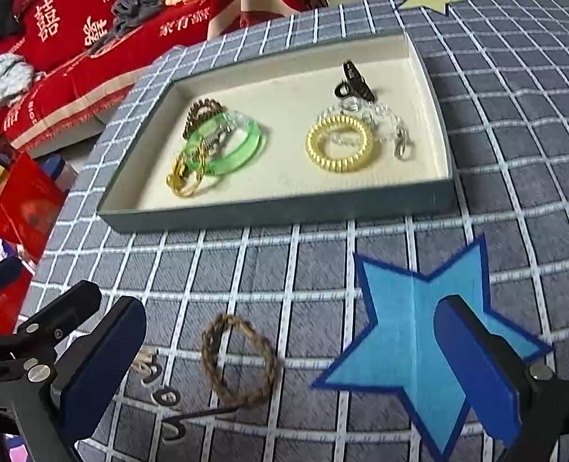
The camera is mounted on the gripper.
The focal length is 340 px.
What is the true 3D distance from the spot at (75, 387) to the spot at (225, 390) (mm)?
142 millimetres
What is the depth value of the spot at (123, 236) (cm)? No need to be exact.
30 centimetres
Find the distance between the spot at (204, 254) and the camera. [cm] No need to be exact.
26 centimetres
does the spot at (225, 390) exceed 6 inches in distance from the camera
Yep
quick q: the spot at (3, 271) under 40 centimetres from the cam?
Yep
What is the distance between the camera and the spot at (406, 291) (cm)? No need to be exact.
19 centimetres
